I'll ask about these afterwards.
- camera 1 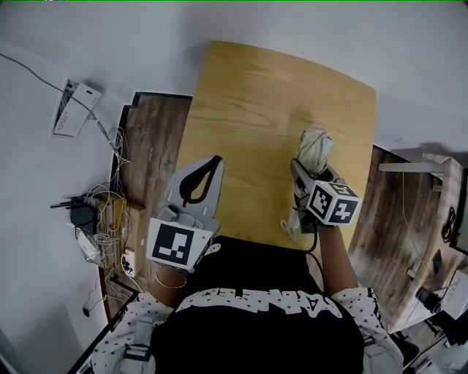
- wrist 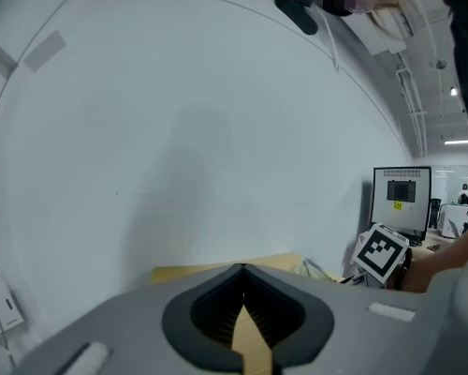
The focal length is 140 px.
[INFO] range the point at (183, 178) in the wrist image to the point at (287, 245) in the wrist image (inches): 20.9
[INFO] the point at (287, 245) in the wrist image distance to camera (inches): 23.5
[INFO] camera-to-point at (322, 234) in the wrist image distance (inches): 27.0
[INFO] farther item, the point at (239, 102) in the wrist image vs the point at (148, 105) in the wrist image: point at (239, 102) in the wrist image
